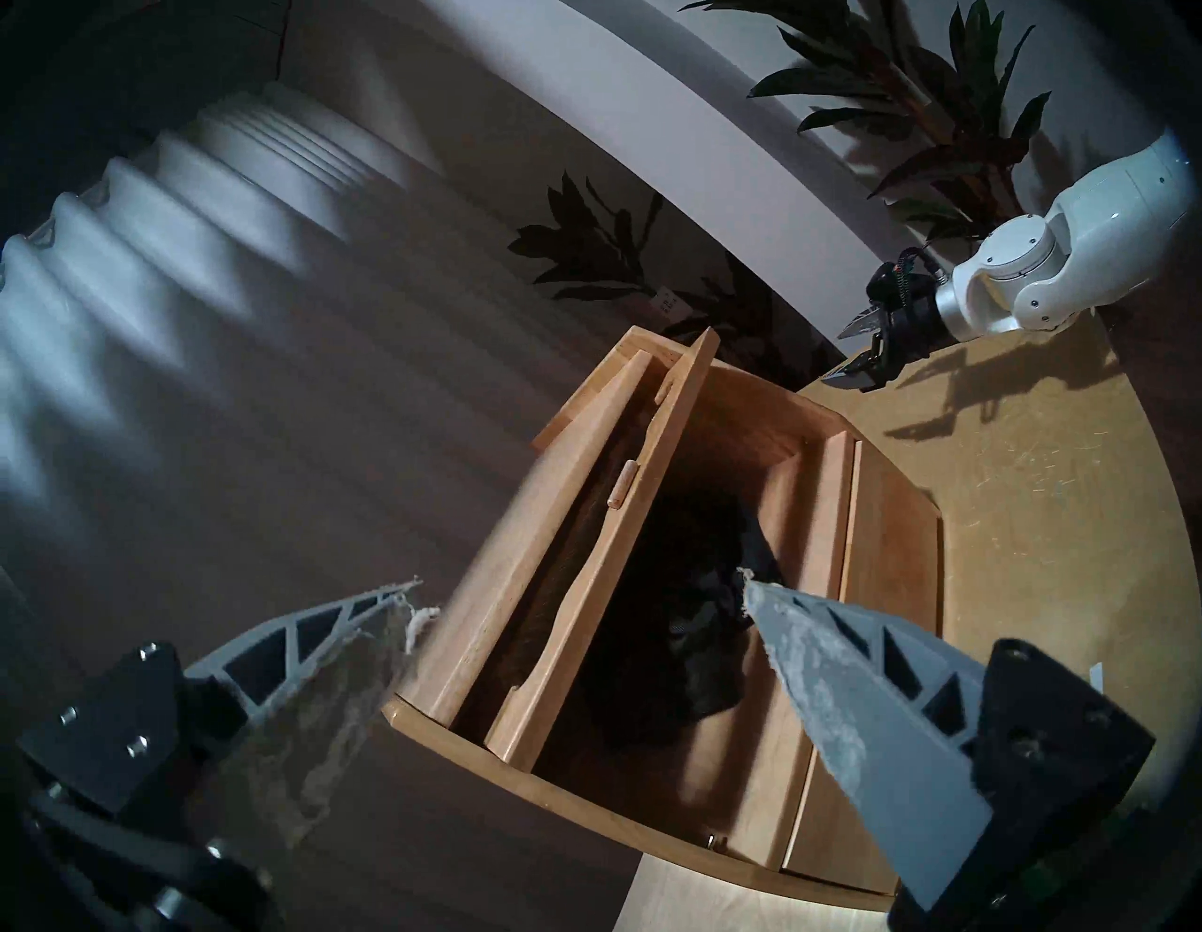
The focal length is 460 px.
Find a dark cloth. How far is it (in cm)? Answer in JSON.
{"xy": [665, 655], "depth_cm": 37.7}
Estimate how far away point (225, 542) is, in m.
0.88
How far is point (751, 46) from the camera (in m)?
1.05
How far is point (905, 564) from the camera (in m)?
0.39
